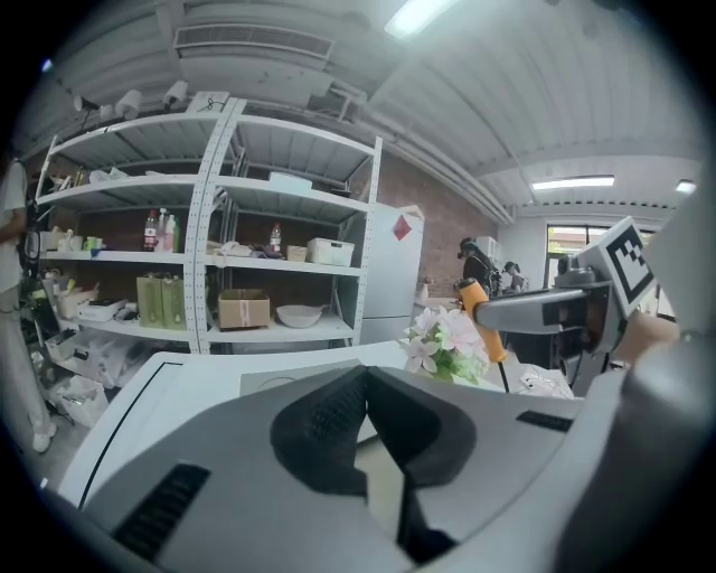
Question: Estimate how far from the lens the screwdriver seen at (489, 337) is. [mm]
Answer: 141 millimeters

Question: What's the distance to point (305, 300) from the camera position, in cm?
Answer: 157.5 centimeters

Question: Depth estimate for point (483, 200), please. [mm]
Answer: 2433 millimeters

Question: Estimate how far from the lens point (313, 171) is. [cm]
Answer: 134.8 centimeters

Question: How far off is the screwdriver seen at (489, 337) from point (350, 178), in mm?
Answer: 1692 millimeters

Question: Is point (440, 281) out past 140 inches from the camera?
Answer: No

